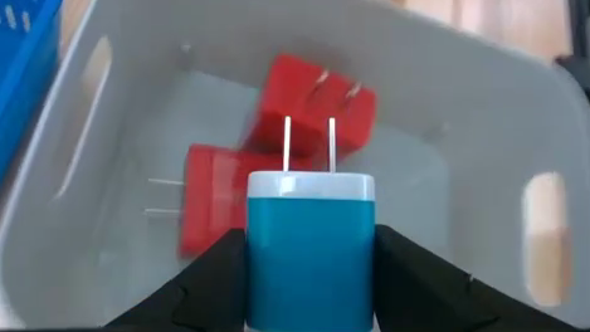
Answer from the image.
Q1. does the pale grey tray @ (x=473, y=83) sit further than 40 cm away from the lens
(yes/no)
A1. No

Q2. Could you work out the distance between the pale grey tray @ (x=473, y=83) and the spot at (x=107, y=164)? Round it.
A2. 17 cm

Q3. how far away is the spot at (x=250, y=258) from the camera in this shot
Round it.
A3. 9 cm

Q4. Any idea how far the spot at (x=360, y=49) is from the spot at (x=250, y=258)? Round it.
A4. 12 cm

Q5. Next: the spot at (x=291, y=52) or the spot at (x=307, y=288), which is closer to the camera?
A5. The spot at (x=307, y=288)

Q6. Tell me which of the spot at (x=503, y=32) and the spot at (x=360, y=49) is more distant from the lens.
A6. The spot at (x=503, y=32)

